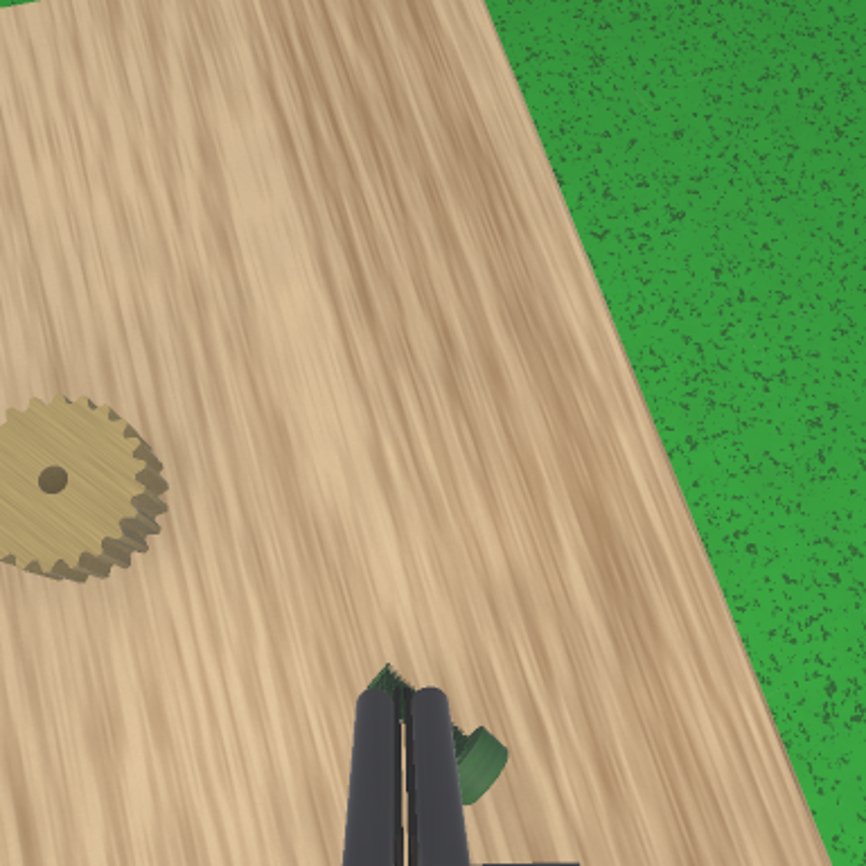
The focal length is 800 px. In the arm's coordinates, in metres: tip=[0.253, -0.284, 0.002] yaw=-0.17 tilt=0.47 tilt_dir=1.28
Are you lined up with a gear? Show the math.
Gear: pixel (86, 504)
Where the gripper would land: (389, 713)
Error right in the image ≈ -0.064 m
Error up in the image ≈ 0.045 m
Image right, in the arm's axes = (cos(yaw), sin(yaw)) = (cos(-0.17), sin(-0.17)) = (0.986, -0.169)
Image up, in the arm's axes = (-sin(yaw), cos(yaw)) = (0.169, 0.986)
Move = error right × image right + error up × image up = -0.064 × (0.986, -0.169) + 0.045 × (0.169, 0.986) = (-0.055, 0.055) m
New position = tip + move = (0.253, -0.284) + (-0.055, 0.055) = (0.198, -0.229) m
Length of the move = √((-0.055)² + 0.055²) = 0.078 m
Lined up (within 0.02 m)? 0.078 ≥ 0.02, so no
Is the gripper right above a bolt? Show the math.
Bolt: pixel (472, 752)
Where the gripper would land: (389, 713)
Error right in the image ≈ 0.016 m
Error up in the image ≈ -0.007 m
Image right, in the arm's axes = (cos(yaw), sin(yaw)) = (cos(-0.17), sin(-0.17)) = (0.986, -0.169)
Image up, in the arm's axes = (-sin(yaw), cos(yaw)) = (0.169, 0.986)
Move = error right × image right + error up × image up = 0.016 × (0.986, -0.169) + (-0.007) × (0.169, 0.986) = (0.015, -0.010) m
New position = tip + move = (0.253, -0.284) + (0.015, -0.010) = (0.268, -0.294) m
Length of the move = √(0.015² + (-0.010)²) = 0.018 m
Lined up (within 0.02 m)? 0.018 < 0.02, so yes
